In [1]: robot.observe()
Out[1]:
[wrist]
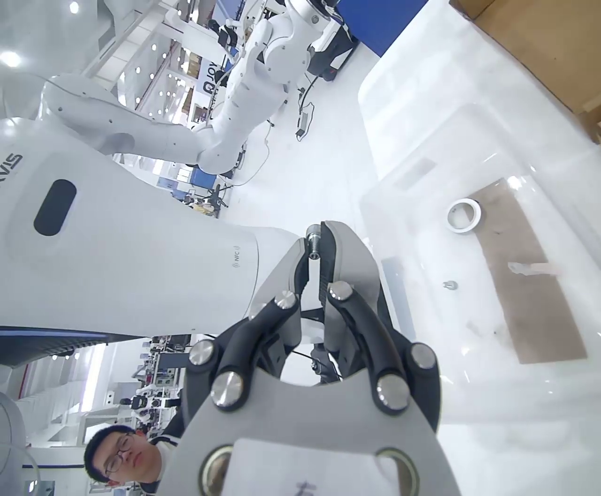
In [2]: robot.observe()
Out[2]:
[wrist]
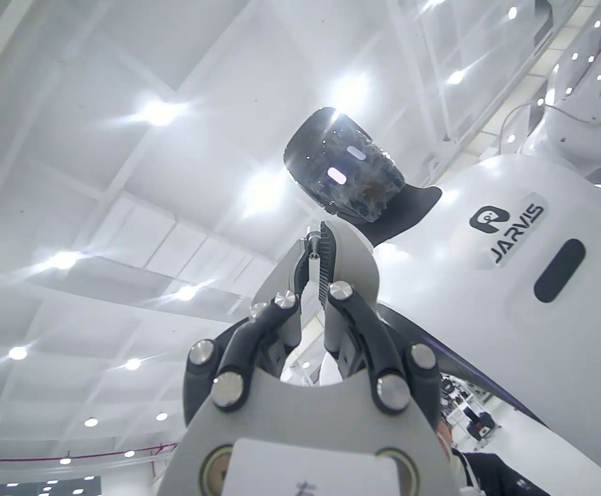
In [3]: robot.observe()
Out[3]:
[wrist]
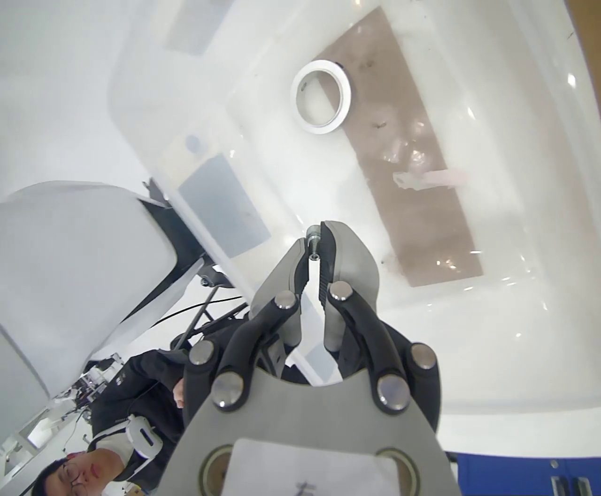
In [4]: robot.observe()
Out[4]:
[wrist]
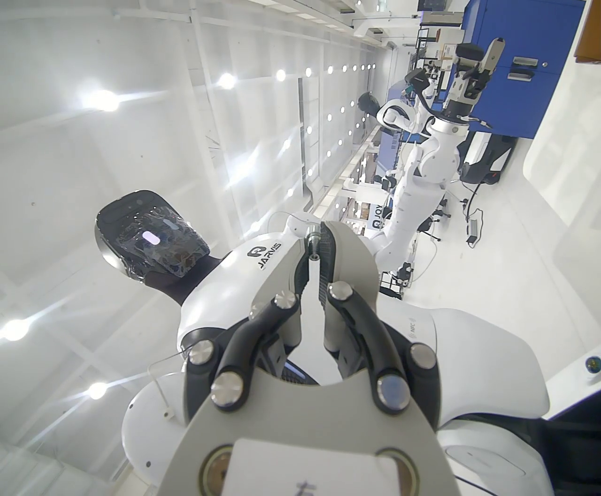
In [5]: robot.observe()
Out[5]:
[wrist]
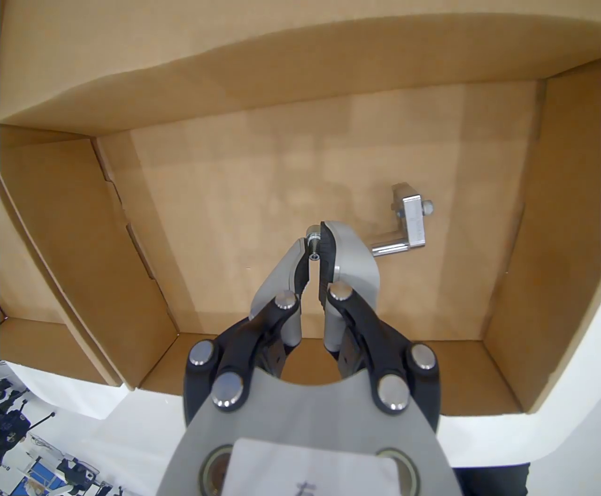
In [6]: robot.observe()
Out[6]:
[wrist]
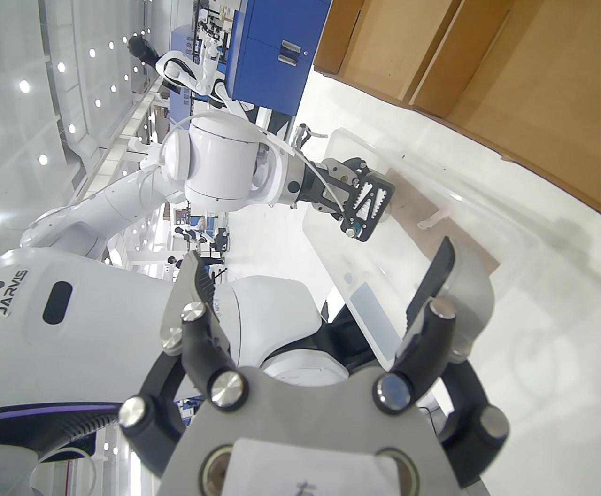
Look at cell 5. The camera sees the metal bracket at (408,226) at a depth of 0.14 meters.
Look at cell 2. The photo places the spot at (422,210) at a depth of 0.32 meters.
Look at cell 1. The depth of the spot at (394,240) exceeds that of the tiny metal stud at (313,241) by 0.28 meters.
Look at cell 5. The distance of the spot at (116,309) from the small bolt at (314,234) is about 0.17 meters.
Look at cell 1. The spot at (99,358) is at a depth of 3.77 meters.
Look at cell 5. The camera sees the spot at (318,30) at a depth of 0.07 meters.
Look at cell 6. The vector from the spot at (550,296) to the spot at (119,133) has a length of 6.68 meters.
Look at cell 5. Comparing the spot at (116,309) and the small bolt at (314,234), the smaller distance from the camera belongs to the small bolt at (314,234).
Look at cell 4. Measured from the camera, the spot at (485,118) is 1.05 meters away.
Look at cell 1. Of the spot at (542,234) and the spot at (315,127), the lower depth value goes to the spot at (542,234).
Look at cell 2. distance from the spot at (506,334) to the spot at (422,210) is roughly 0.18 meters
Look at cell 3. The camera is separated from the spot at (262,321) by 0.08 meters.
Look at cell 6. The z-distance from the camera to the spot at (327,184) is 0.26 meters.
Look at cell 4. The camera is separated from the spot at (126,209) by 0.44 meters.
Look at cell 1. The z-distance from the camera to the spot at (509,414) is 0.23 meters.
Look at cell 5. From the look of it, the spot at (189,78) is 0.10 meters from the camera.
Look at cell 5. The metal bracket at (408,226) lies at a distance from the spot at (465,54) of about 0.08 meters.
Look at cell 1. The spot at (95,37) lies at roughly 3.46 meters from the camera.
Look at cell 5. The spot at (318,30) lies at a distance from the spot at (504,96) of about 0.12 meters.
